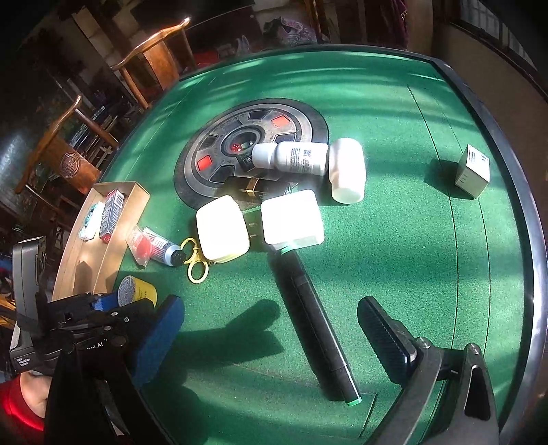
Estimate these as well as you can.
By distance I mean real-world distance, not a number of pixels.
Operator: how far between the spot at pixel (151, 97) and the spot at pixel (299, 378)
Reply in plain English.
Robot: Going straight from the spot at pixel (151, 97) to the spot at pixel (299, 378) covers 292.3 cm.
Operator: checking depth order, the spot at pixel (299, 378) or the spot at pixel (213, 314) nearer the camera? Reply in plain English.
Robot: Of the spot at pixel (213, 314) and the spot at pixel (299, 378), the one nearer the lens is the spot at pixel (299, 378).
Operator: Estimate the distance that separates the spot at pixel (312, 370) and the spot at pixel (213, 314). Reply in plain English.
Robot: Going straight from the spot at pixel (312, 370) to the spot at pixel (213, 314) covers 10.4 cm.
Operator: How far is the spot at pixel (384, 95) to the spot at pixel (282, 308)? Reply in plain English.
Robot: The straight-line distance between the spot at pixel (384, 95) and the spot at pixel (282, 308) is 35.1 cm.
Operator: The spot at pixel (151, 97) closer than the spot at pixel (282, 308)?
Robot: No
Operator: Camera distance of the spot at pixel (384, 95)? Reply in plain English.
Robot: Measured from the camera, the spot at pixel (384, 95) is 25.0 cm away.
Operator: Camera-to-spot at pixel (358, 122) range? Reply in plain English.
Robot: The z-distance from the camera to the spot at pixel (358, 122) is 23.6 cm.
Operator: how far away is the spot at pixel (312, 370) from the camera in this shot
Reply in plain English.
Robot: The photo places the spot at pixel (312, 370) at a depth of 14.4 cm.
